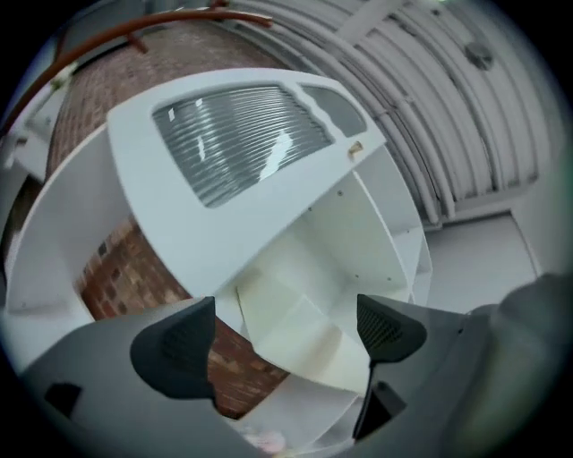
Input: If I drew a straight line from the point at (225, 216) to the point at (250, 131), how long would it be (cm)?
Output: Approx. 12.7 cm
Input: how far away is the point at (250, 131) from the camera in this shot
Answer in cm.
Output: Approx. 15.7 cm
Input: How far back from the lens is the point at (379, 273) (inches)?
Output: Approx. 15.0 in
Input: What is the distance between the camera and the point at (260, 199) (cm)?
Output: Approx. 14.1 cm
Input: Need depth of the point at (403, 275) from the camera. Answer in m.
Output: Approx. 0.312 m
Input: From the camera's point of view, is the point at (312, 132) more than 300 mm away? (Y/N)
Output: N
